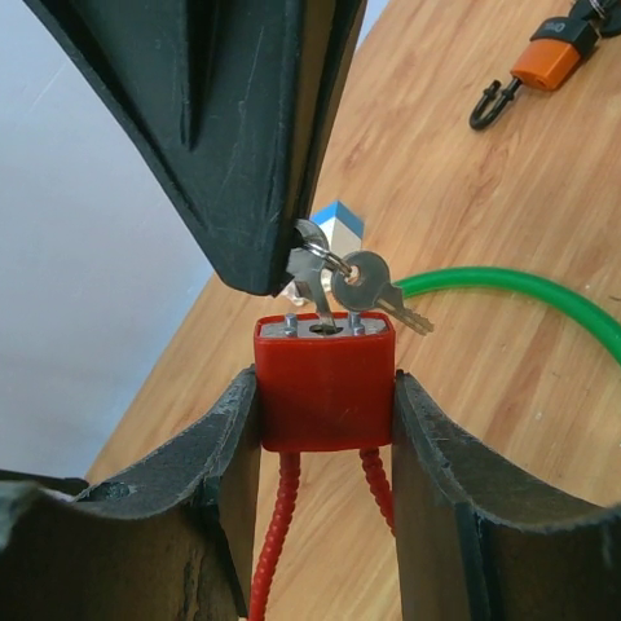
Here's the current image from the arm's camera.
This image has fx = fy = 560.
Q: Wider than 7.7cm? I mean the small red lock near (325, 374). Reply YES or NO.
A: NO.
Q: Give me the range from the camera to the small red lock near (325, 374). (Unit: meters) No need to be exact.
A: About 0.13m.
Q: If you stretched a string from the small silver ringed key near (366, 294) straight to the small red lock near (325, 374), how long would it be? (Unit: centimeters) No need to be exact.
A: They're about 2cm apart.
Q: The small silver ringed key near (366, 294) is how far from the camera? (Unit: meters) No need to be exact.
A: I'd estimate 0.13m.
